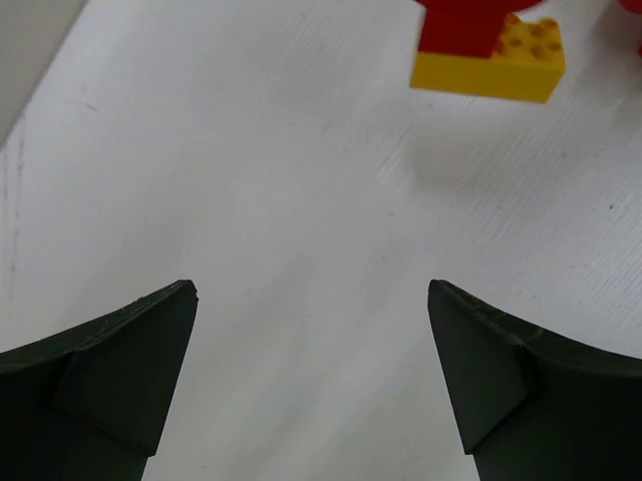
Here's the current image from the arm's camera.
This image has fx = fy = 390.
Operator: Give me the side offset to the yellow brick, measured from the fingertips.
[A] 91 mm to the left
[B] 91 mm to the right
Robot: [B]
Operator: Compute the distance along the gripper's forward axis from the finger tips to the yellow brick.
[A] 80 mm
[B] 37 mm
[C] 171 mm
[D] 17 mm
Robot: [A]
